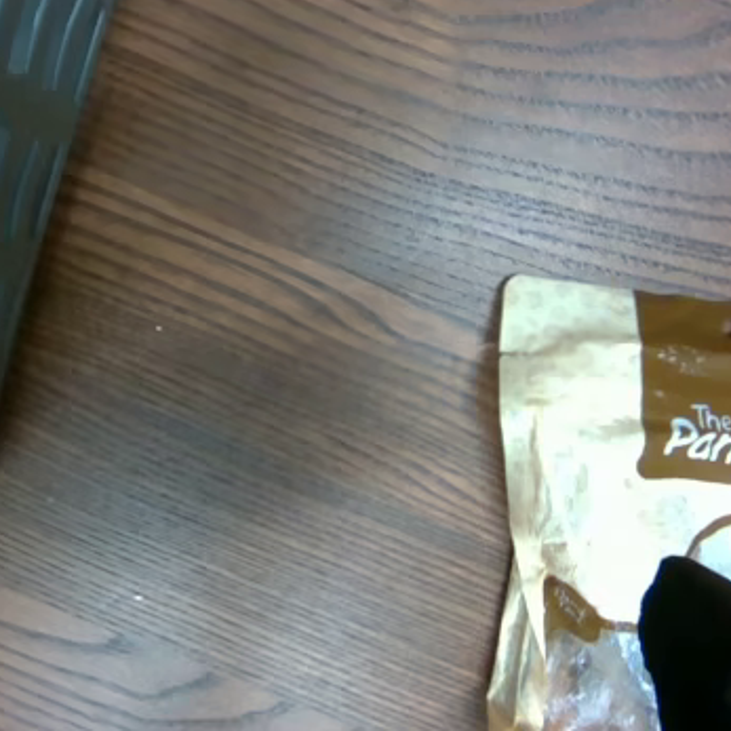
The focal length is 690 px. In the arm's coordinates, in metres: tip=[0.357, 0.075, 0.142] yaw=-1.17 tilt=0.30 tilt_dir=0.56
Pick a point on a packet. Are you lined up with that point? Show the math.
Packet: pixel (725, 426)
Spot straight below the gripper: (293, 379)
Offset right in the image ≈ 0.147 m
Offset up in the image ≈ -0.010 m
Image right, in the arm's axes = (cos(yaw), sin(yaw)) = (cos(-1.17), sin(-1.17)) = (0.390, -0.921)
Image up, in the arm's axes = (-sin(yaw), cos(yaw)) = (0.921, 0.390)
Move = offset right · image right + offset up · image up = 0.147 · (0.390, -0.921) + (-0.010) · (0.921, 0.390) = (0.048, -0.139) m
Target = tip + move = (0.357, 0.075) + (0.048, -0.139) = (0.405, -0.064) m
Length of the move = √(0.048² + (-0.139)²) = 0.147 m
Lined up (within 0.02 m)? 0.147 ≥ 0.02, so no
